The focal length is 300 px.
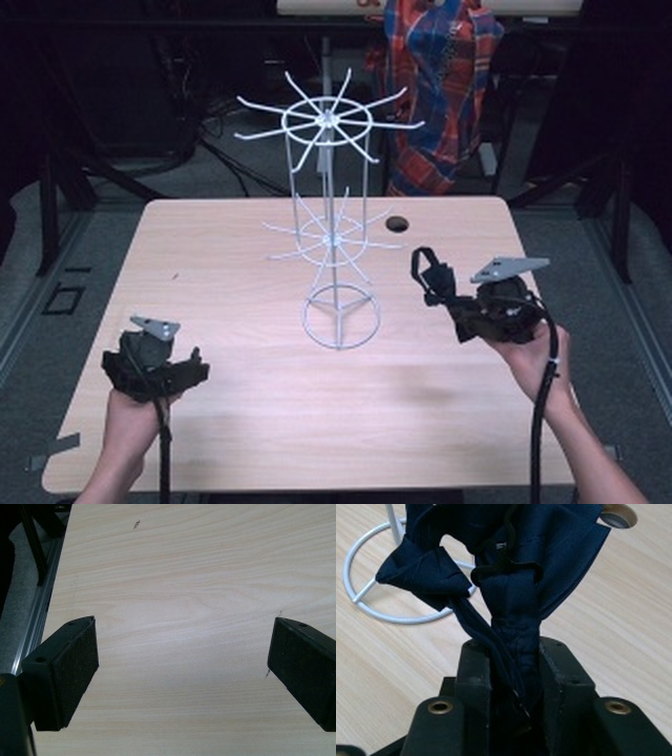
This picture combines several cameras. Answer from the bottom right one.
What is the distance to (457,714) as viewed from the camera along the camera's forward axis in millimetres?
65

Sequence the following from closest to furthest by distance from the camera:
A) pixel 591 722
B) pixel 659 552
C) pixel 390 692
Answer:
pixel 591 722 < pixel 390 692 < pixel 659 552

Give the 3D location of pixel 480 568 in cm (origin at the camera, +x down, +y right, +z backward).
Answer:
(-1.8, -0.7, -8.8)

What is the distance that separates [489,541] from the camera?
0.301 feet

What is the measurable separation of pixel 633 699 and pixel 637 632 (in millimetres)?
69

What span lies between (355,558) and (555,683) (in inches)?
11.46

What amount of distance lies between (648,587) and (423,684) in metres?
0.25

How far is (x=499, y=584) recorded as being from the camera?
86 millimetres

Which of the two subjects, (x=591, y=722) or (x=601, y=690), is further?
(x=601, y=690)

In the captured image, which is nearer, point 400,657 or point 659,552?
point 400,657

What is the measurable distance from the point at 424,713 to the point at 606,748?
0.130 feet

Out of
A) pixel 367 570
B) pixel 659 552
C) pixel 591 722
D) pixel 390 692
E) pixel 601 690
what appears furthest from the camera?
pixel 659 552

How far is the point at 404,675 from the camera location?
0.803 ft

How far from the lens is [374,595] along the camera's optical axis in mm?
279

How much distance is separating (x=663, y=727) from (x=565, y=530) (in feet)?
0.74

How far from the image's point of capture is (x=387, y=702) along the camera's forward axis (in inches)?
9.13

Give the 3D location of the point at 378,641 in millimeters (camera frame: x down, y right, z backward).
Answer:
(10, -112, -257)

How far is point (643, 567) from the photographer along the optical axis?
34.0 cm

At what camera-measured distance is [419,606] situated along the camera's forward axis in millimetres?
279

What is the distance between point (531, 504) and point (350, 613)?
0.23 metres

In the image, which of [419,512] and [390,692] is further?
[390,692]

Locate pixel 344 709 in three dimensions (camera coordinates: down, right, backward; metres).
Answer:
(0.063, -0.127, -0.225)

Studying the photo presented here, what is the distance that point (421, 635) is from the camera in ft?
0.87
